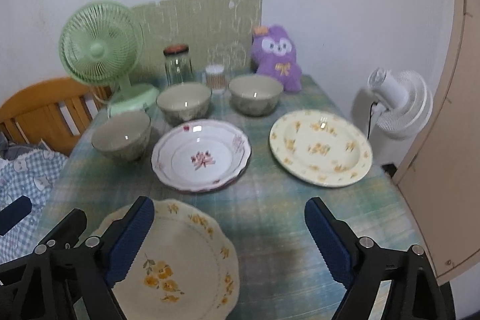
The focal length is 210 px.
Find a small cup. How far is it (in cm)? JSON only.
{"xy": [215, 78], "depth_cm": 53.7}
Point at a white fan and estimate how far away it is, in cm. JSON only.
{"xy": [394, 101], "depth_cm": 53.8}
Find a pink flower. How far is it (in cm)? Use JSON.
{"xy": [201, 155], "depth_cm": 38.0}
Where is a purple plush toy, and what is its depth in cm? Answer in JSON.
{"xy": [277, 58], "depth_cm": 52.1}
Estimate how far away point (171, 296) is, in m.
0.19
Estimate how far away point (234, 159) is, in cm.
35.9
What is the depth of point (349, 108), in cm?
78.8
